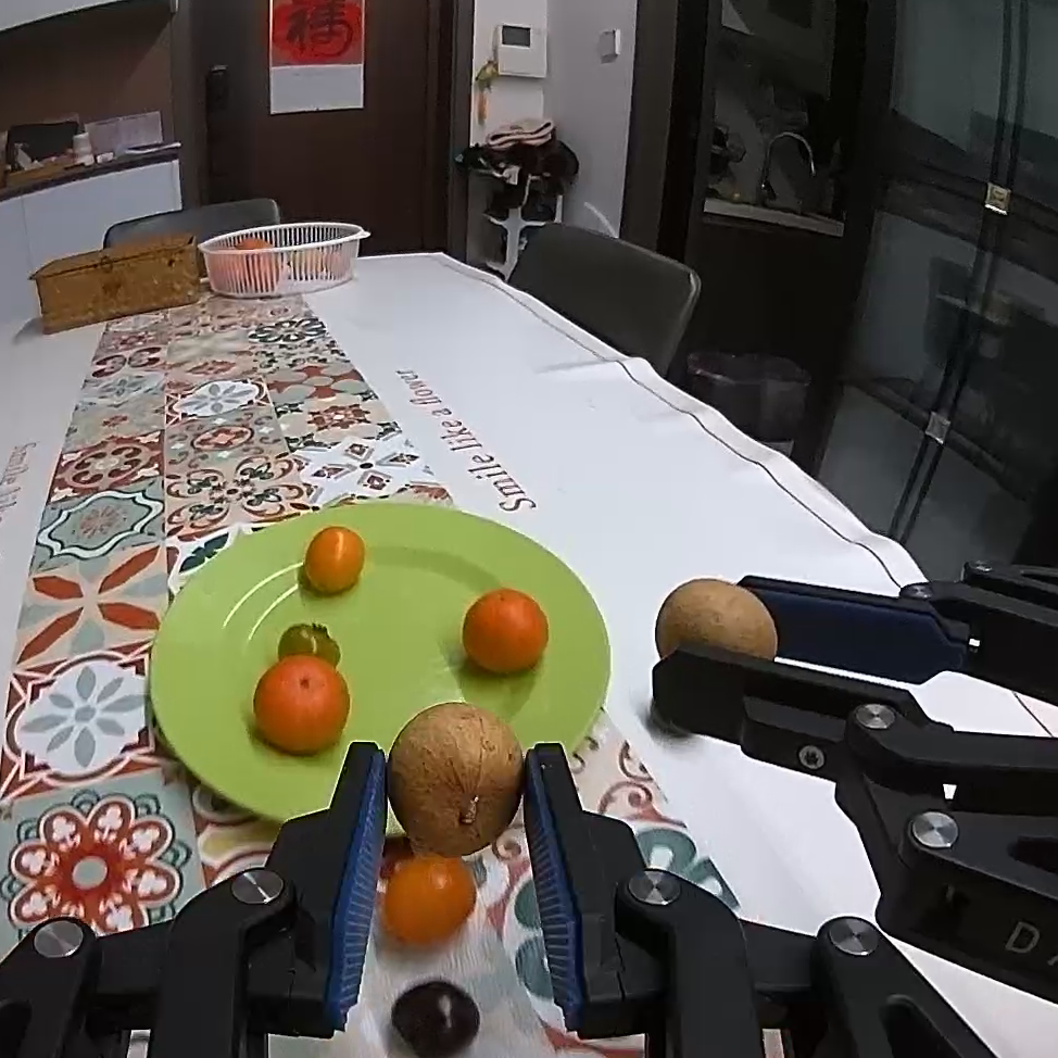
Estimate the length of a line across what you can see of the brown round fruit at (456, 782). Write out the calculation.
Physical size ≈ 3.0 cm
Endpoints: (456, 702), (456, 858)
Size in the image = 858 − 702 = 156 px
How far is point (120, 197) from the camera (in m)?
1.45
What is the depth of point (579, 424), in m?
0.55
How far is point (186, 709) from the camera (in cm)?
27.5
